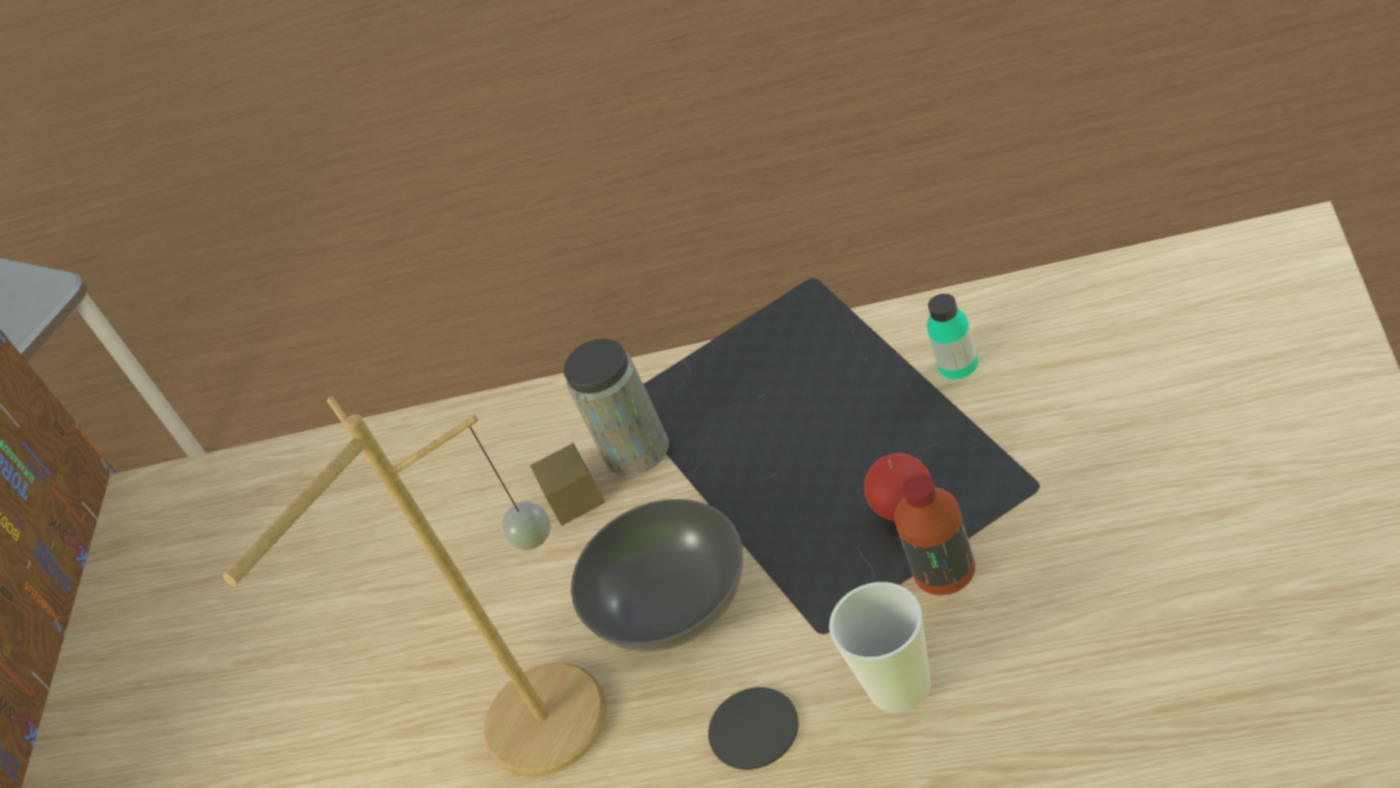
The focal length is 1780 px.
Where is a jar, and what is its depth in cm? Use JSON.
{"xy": [615, 407], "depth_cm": 187.7}
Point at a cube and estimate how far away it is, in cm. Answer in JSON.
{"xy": [567, 484], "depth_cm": 190.7}
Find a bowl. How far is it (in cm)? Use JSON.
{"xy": [658, 575], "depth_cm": 184.9}
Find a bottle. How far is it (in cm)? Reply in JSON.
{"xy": [951, 338], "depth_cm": 187.5}
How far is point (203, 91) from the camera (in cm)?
408.8
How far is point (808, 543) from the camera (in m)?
1.825
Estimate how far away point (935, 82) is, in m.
3.333
